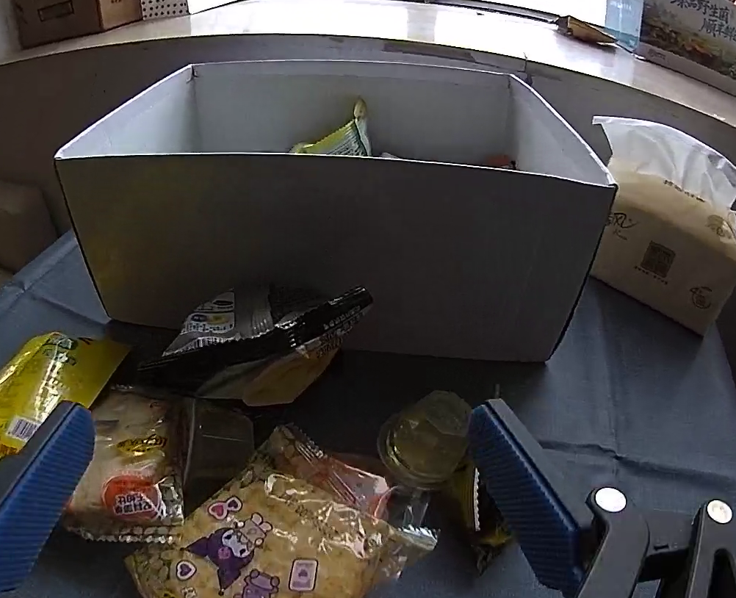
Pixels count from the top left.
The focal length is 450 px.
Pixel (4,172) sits 66.6 centimetres from the camera.
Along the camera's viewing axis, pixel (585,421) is 23.5 centimetres out.
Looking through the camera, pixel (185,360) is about 17.1 centimetres away.
